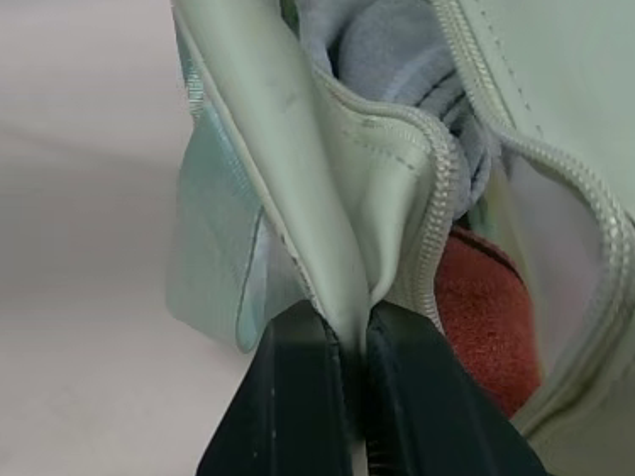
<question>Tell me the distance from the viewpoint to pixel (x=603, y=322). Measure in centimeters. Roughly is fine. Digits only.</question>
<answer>9</answer>
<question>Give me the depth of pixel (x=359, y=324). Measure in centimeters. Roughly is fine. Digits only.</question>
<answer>9</answer>
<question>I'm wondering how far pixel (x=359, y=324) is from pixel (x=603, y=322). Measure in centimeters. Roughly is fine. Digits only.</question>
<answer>3</answer>
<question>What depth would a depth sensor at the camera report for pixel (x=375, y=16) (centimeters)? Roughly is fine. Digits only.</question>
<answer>15</answer>
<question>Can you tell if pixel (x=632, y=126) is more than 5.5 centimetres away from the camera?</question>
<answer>yep</answer>
